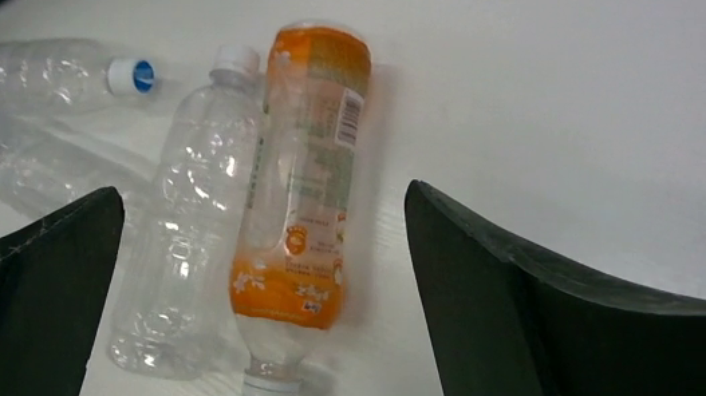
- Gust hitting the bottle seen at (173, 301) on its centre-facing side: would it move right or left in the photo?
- left
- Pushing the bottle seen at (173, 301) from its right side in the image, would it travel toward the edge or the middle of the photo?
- the edge
